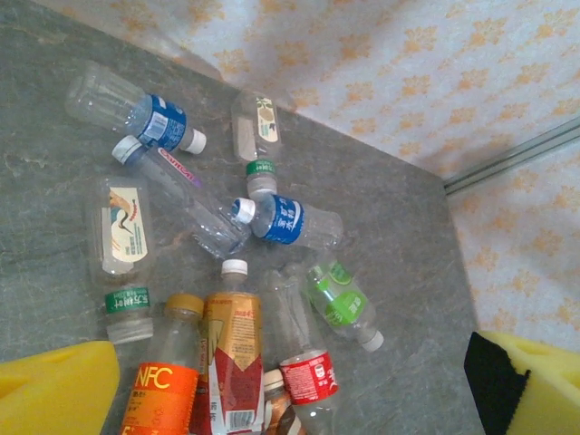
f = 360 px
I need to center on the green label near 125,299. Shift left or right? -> left
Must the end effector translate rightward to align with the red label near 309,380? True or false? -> True.
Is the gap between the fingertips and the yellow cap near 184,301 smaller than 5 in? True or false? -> False.
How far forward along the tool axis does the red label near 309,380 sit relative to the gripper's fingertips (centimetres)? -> 21.6
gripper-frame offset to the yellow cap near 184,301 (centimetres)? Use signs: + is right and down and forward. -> (-11.0, 16.8, 22.6)
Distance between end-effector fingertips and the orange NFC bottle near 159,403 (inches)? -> 10.8
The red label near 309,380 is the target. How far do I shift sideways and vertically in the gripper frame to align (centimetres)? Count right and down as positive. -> (2.3, 27.1)
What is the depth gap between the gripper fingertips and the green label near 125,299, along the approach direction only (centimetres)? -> 19.4
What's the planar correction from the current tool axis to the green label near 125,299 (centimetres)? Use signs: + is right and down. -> (-15.4, 14.1)
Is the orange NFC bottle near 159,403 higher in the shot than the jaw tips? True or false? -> False.
